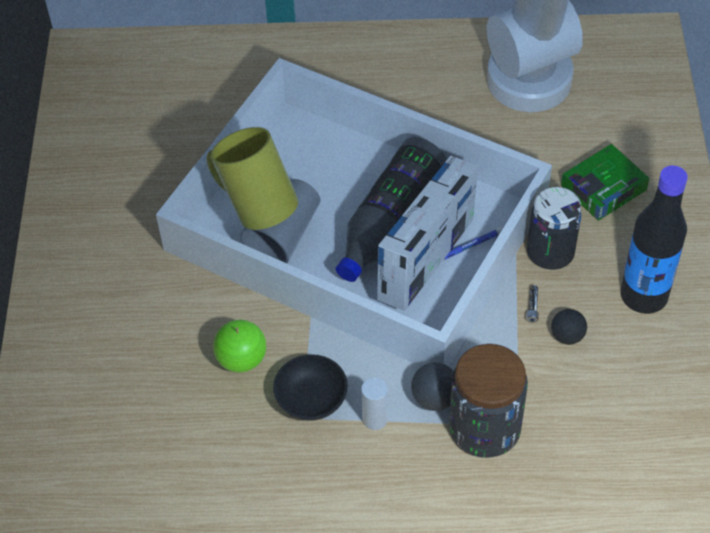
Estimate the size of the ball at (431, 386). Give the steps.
True size ≈ 5.5 cm
Opposite edges: (429, 409), (434, 362)
Apparent size = √((434 − 429)² + (409 − 362)²) = 47 px
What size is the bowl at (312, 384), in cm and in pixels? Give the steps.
True size ≈ 8.4 cm
Opposite edges: (286, 411), (335, 362)
Apparent size = √((335 − 286)² + (411 − 362)²) = 69 px
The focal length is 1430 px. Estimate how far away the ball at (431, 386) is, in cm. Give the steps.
Distance = focal length × true size ÷ apparent size = 1430 × 5.5 ÷ 47 = 167.3 cm
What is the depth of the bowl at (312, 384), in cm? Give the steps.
Distance = focal length × true size ÷ apparent size = 1430 × 8.4 ÷ 69 = 174.1 cm
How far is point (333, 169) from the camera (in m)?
1.904
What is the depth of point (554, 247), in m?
1.760
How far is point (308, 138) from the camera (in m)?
1.937
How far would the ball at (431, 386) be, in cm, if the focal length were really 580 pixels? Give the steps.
Distance = focal length × true size ÷ apparent size = 580 × 5.5 ÷ 47 = 67.9 cm
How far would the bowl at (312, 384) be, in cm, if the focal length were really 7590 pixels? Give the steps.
Distance = focal length × true size ÷ apparent size = 7590 × 8.4 ÷ 69 = 924.0 cm
